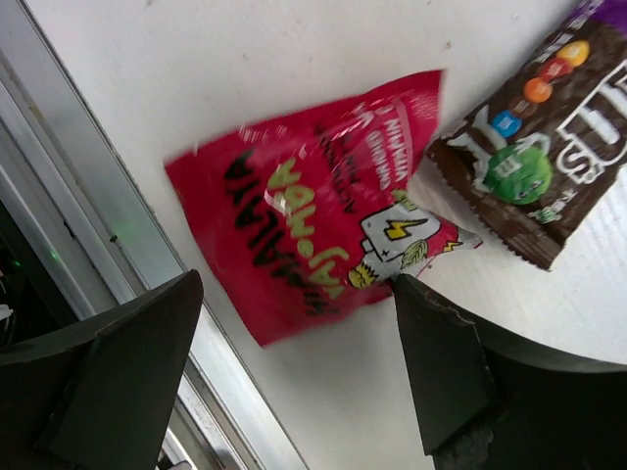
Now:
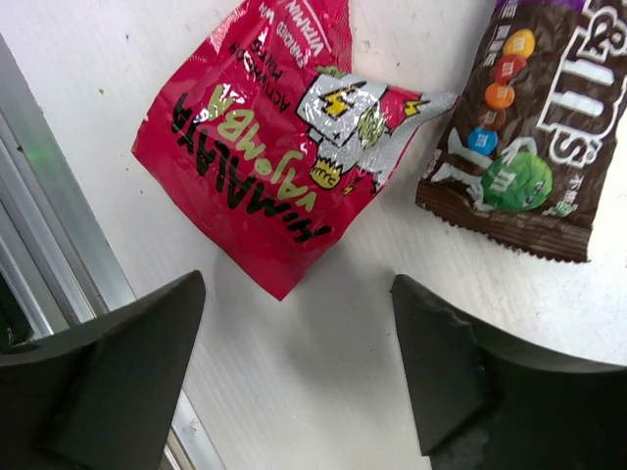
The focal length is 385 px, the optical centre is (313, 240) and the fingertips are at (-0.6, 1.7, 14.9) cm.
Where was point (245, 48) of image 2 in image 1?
[329, 135]
